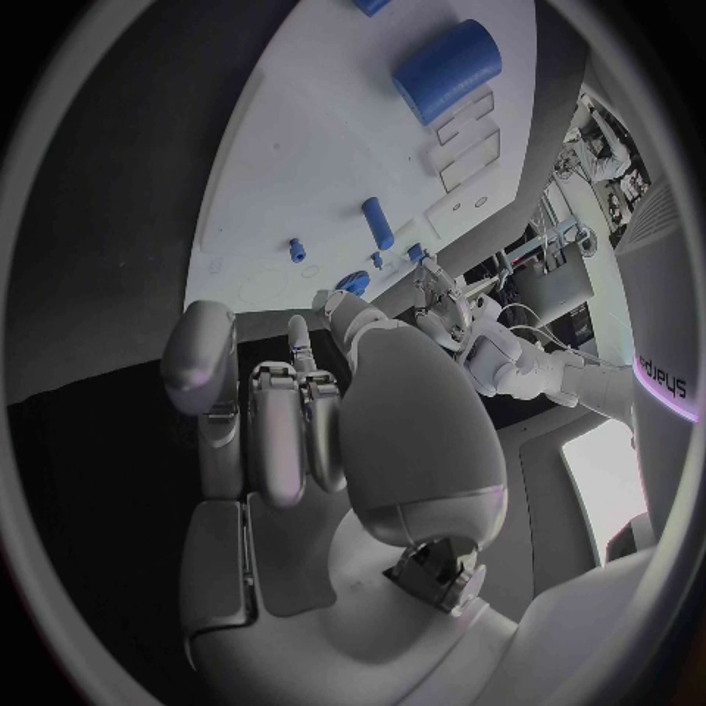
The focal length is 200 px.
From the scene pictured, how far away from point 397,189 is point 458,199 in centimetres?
10.1

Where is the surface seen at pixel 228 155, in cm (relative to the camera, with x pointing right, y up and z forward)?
(-6.4, 8.4, 7.4)

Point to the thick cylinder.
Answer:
[447,69]

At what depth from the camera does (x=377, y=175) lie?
0.448 ft

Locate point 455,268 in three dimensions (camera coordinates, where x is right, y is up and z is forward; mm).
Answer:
(318, 199, 517)

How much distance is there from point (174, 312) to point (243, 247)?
4.95 inches

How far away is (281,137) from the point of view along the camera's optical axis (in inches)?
3.20

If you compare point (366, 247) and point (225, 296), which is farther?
point (366, 247)

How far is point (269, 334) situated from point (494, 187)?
0.441 meters

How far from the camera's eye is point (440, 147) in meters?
0.122

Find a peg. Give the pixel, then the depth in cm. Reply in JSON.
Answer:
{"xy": [378, 222], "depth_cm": 15.3}

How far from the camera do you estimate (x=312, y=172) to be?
111 millimetres

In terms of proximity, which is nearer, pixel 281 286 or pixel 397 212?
pixel 397 212

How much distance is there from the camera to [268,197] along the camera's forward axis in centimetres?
11.1

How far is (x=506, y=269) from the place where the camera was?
3.392ft

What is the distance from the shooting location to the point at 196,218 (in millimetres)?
113

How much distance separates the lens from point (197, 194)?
0.325 ft

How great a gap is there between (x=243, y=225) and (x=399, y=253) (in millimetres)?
235

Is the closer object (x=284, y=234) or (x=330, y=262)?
(x=284, y=234)
